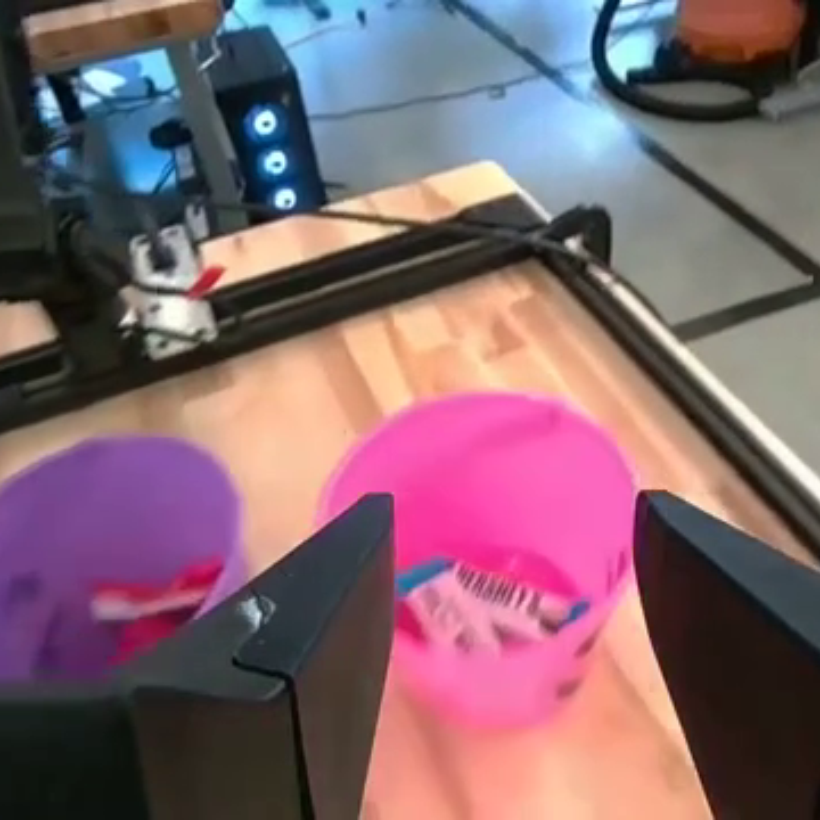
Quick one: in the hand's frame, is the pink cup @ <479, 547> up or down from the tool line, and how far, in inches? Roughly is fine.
7 inches down
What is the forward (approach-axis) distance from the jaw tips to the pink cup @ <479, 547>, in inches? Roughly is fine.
approximately 11 inches
